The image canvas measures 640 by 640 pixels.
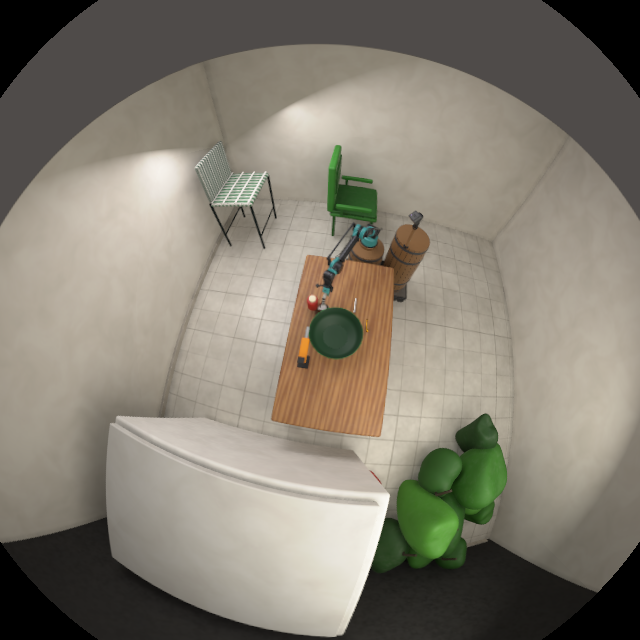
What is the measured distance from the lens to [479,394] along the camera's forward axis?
8.193 ft

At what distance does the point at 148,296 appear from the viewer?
6.696ft

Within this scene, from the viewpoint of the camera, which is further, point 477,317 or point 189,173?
point 477,317

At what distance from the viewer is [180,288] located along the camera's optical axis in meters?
2.615

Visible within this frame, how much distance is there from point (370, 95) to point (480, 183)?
2.005 meters

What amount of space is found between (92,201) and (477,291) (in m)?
4.706

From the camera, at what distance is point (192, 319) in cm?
287.5

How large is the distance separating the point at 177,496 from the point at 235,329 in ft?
7.081

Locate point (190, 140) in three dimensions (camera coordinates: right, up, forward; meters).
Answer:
(-1.550, 2.148, 1.921)

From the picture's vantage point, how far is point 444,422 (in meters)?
2.394

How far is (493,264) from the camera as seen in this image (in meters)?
3.259

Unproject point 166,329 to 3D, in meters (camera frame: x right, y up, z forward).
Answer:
(-1.872, -0.116, 2.439)

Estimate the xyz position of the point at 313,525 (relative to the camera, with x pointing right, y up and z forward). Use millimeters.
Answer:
(-32, -1020, 850)

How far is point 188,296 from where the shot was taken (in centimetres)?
282.8

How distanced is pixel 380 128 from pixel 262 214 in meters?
2.287

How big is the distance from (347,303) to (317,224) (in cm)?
192.8

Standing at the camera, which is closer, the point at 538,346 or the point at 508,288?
the point at 538,346

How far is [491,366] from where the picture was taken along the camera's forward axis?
103.46 inches

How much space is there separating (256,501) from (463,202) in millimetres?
4302

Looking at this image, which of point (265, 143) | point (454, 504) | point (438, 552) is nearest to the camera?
point (438, 552)

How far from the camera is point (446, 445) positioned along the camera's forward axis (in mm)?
2286

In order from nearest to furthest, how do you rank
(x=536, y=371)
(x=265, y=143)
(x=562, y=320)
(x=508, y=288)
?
(x=562, y=320), (x=536, y=371), (x=265, y=143), (x=508, y=288)

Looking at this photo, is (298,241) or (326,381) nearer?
(326,381)
